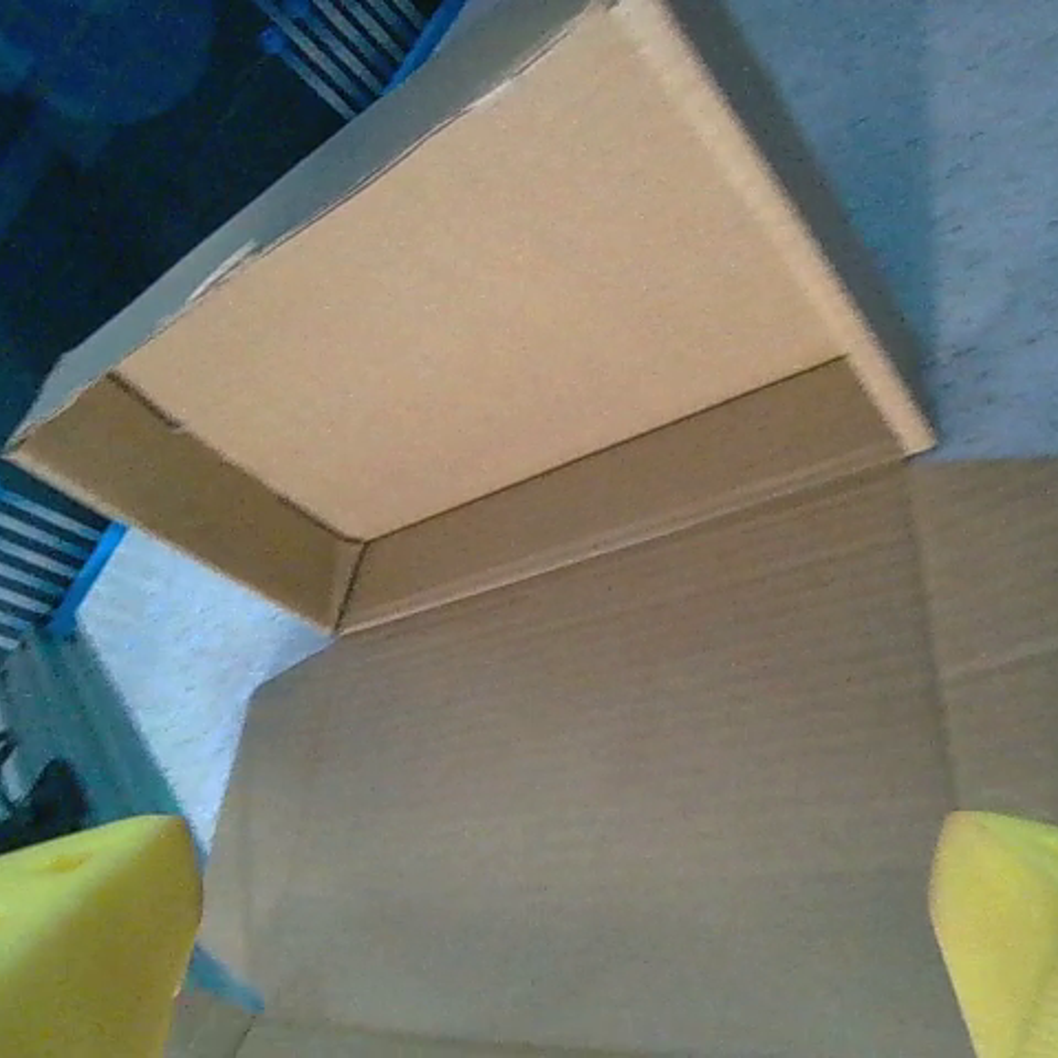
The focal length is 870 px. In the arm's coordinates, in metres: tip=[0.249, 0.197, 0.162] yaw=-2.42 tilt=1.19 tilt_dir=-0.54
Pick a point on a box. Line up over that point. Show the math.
Box: at (534, 391)
Going straight down, the gripper lands at: (982, 1007)
Gap right in the image: about -0.089 m
Gap up in the image: about 0.209 m
Image right, in the arm's axes = (cos(yaw), sin(yaw)) = (cos(-2.42), sin(-2.42)) = (-0.751, -0.661)
Image up, in the arm's axes = (-sin(yaw), cos(yaw)) = (0.661, -0.751)
Move = gap right * image right + gap up * image up = -0.089 * (-0.751, -0.661) + 0.209 * (0.661, -0.751) = (0.205, -0.098) m
Goal = tip + move = (0.249, 0.197) + (0.205, -0.098) = (0.454, 0.099) m
Length of the move = sqrt(0.205^2 + (-0.098)^2) = 0.227 m
Already lined up (within 0.02 m)? 0.227 >= 0.02, so no
